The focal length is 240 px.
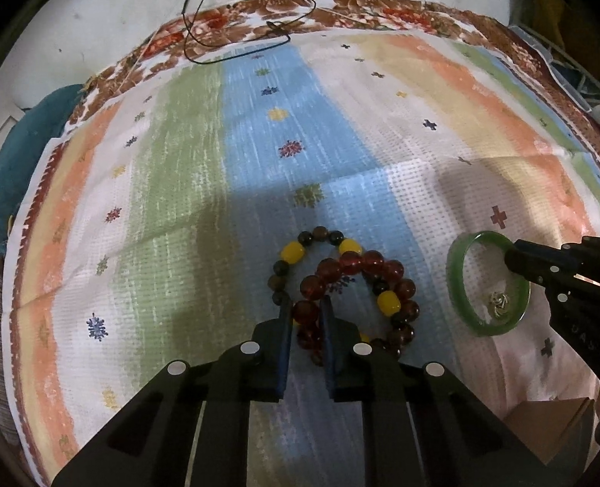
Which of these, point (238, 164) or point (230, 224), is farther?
point (238, 164)

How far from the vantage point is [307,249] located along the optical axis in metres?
0.15

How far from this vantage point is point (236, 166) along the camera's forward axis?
18.3 cm

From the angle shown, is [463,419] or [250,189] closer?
[463,419]

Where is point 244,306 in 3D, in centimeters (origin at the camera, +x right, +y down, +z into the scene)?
(-3.3, 3.7, 13.5)

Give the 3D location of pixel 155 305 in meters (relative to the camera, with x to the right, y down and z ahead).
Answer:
(-0.099, 0.042, 0.137)

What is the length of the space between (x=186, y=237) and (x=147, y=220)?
5.0 cm

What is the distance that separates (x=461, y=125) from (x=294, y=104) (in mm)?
179

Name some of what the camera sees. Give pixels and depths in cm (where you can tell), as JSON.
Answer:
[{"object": "cloth", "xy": [340, 154], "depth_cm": 17.6}, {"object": "red bead bracelet", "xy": [355, 289]}]

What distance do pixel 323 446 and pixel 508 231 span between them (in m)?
0.20

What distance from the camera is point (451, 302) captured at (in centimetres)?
12.1

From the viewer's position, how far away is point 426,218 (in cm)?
14.4

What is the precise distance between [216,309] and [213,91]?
273mm

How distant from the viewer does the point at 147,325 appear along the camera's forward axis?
13.1 cm

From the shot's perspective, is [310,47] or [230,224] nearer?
[230,224]

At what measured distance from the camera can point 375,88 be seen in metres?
0.22

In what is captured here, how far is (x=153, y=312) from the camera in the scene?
135 mm

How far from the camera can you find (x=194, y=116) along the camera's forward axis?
0.23 metres
